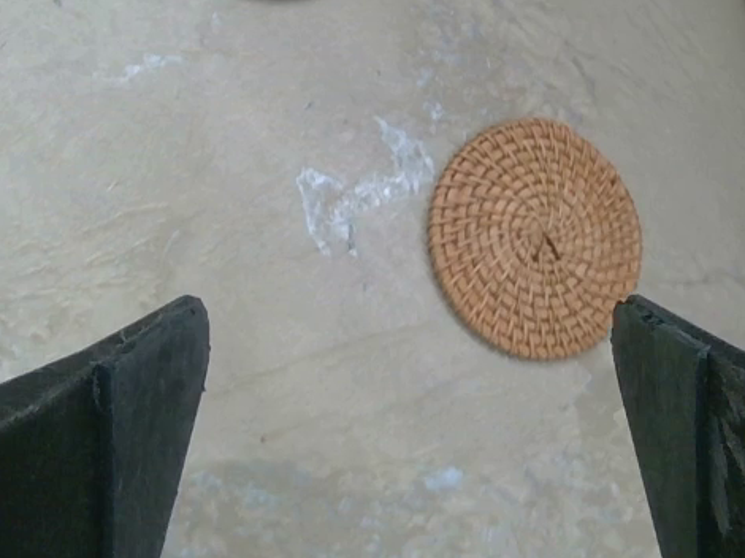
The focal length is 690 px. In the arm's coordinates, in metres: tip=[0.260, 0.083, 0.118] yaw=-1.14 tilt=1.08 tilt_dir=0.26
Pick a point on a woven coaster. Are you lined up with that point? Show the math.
Woven coaster: at (538, 235)
Going straight down, the gripper lands at: (316, 325)
Gap right in the image ~ 0.090 m
Gap up in the image ~ 0.037 m
Image right, in the arm's axes = (cos(yaw), sin(yaw)) = (cos(-1.14), sin(-1.14)) = (0.418, -0.909)
Image up, in the arm's axes = (-sin(yaw), cos(yaw)) = (0.909, 0.418)
Move = gap right * image right + gap up * image up = 0.090 * (0.418, -0.909) + 0.037 * (0.909, 0.418) = (0.071, -0.066) m
Target = tip + move = (0.260, 0.083) + (0.071, -0.066) = (0.331, 0.017) m
Length of the move = sqrt(0.071**2 + (-0.066)**2) = 0.097 m
Lined up (within 0.02 m)? 0.097 >= 0.02, so no
